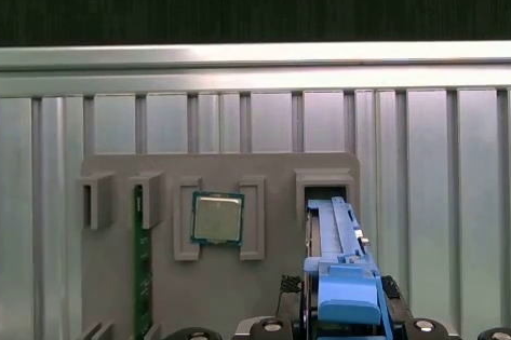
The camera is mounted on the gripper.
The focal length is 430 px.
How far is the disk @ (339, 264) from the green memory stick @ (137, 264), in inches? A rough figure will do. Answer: 8 inches or so.
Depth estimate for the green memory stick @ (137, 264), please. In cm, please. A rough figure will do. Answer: Its depth is about 29 centimeters.
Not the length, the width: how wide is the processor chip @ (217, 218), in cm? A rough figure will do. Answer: Close to 4 centimeters.
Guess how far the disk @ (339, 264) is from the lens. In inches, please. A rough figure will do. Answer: The camera is 6 inches from the disk @ (339, 264).
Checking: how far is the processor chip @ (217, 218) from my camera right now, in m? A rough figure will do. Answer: Around 0.30 meters.
